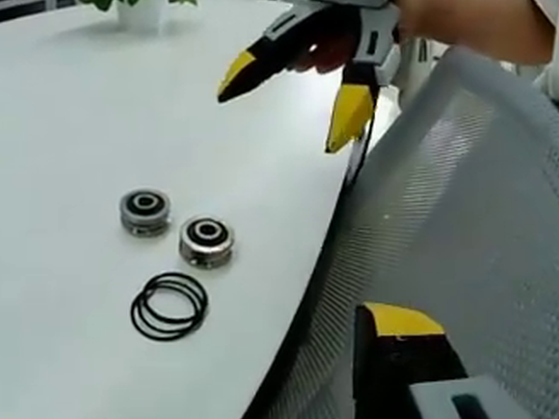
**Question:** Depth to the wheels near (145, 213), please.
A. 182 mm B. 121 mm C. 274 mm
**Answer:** C. 274 mm

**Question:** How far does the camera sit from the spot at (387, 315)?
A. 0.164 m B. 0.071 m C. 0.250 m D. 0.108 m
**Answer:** D. 0.108 m

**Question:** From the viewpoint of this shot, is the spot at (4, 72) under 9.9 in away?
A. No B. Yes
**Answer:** A. No

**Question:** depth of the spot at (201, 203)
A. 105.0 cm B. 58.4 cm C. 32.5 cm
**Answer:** C. 32.5 cm

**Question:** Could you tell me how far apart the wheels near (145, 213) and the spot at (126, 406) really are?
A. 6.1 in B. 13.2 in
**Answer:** A. 6.1 in

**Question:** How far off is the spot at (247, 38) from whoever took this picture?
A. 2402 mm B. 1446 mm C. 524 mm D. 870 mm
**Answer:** D. 870 mm

